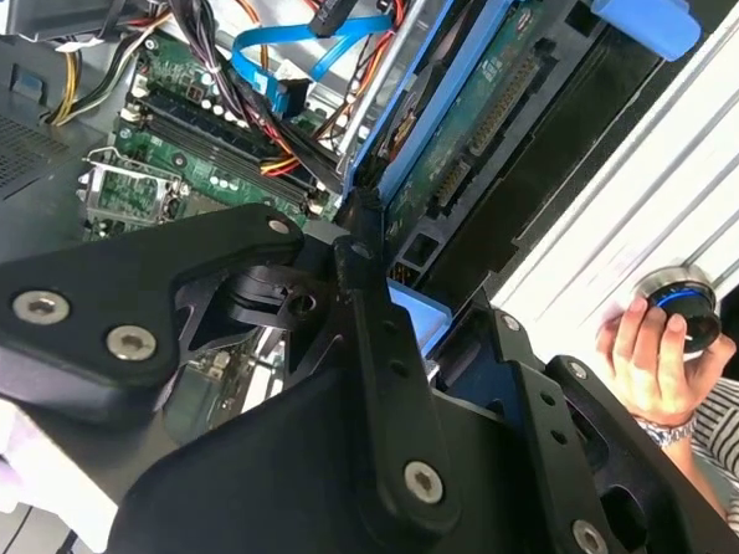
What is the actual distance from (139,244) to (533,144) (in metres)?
0.084

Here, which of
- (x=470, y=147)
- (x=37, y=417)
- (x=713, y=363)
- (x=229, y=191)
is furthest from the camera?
(x=713, y=363)

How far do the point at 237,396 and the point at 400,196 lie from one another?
0.358 meters

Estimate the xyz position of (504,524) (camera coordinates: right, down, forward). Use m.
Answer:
(0.019, 0.036, 0.071)

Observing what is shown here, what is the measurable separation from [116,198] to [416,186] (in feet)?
1.153

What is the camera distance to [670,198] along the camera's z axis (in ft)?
1.337

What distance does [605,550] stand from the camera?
0.065 meters

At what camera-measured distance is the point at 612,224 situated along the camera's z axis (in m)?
0.423

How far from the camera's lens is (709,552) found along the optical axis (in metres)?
0.078

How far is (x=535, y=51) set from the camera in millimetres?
101

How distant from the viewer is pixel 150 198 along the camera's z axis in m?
0.402

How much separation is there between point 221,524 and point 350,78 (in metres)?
0.316

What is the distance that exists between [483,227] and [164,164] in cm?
33.5

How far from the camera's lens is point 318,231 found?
121 millimetres

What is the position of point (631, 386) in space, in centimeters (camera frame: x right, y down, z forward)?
(24.0, 10.1, 44.8)

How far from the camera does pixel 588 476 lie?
7.8 centimetres

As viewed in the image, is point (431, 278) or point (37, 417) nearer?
point (37, 417)

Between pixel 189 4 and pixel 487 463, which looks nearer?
pixel 487 463

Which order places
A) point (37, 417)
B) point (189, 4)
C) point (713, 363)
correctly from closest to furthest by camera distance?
point (37, 417)
point (189, 4)
point (713, 363)

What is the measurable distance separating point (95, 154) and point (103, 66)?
0.211ft

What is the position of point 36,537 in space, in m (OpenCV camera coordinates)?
(-0.862, 0.674, 1.283)

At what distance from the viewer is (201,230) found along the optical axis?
0.311 ft

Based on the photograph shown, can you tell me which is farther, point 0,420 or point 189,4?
point 189,4
